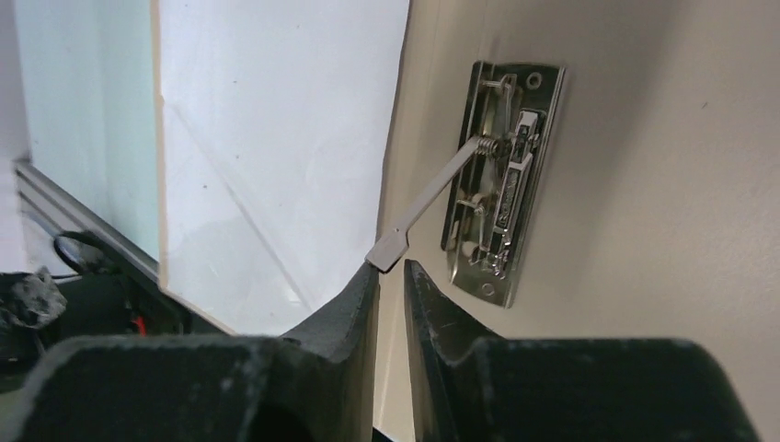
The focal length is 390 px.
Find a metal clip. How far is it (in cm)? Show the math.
Position in the image: (510, 108)
Endpoints: (474, 295), (520, 64)
Size in the image = sqrt((520 - 474)^2 + (295 - 64)^2) = 236 px
Real size ≈ 9.6 cm
Distance = focal length * real size / size in the image = 390 * 9.6 / 236 = 15.9 cm
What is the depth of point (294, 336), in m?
0.076
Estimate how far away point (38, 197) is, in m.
0.482
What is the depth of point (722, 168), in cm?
12.0
